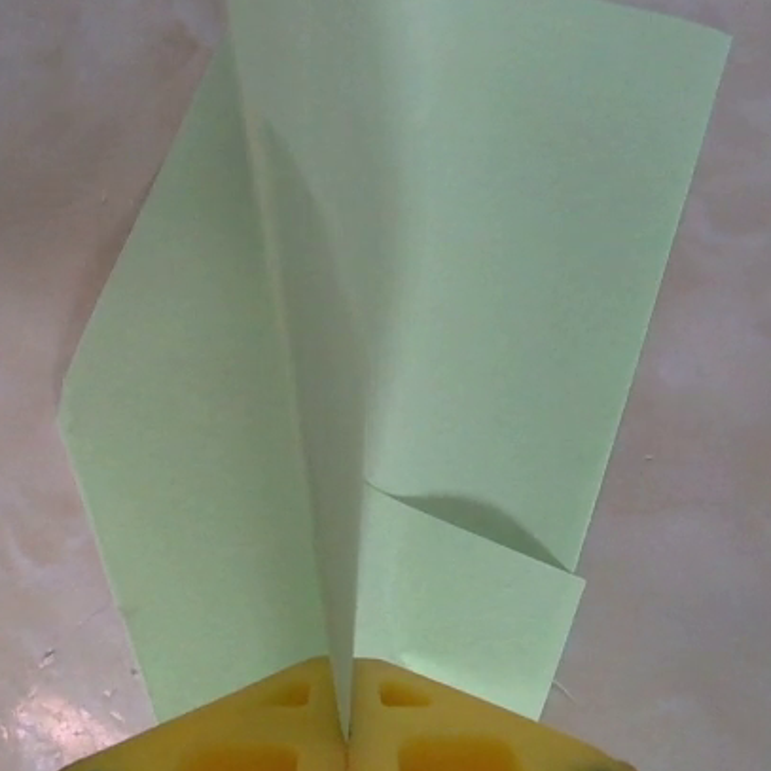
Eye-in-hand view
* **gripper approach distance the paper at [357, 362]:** 0.05 meters
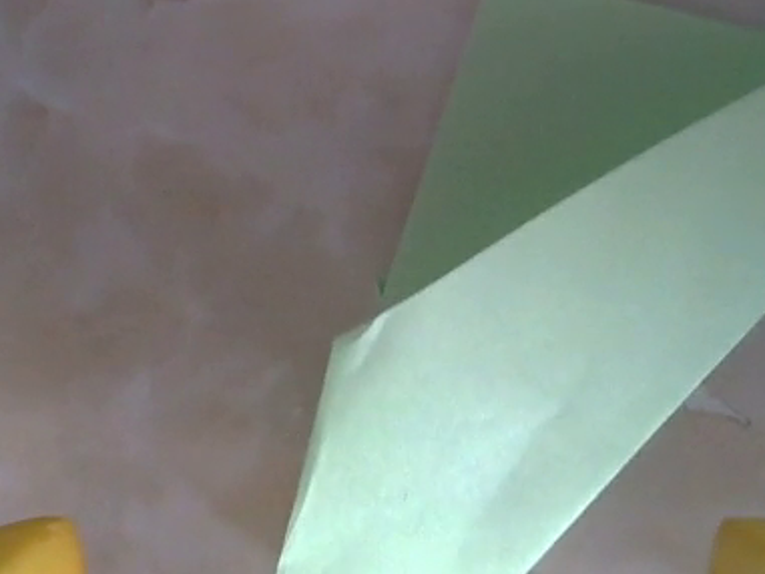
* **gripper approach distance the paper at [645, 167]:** 0.05 meters
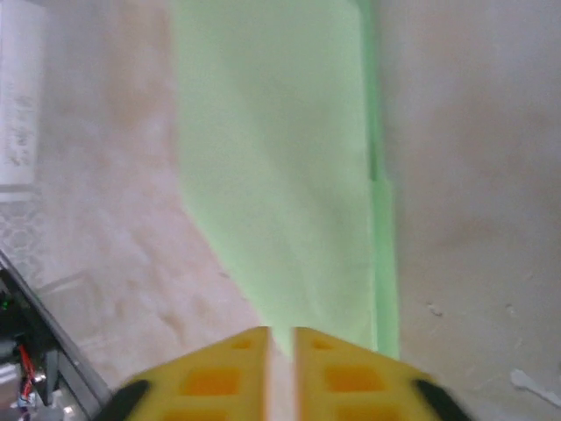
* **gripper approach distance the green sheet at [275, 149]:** 0.05 meters
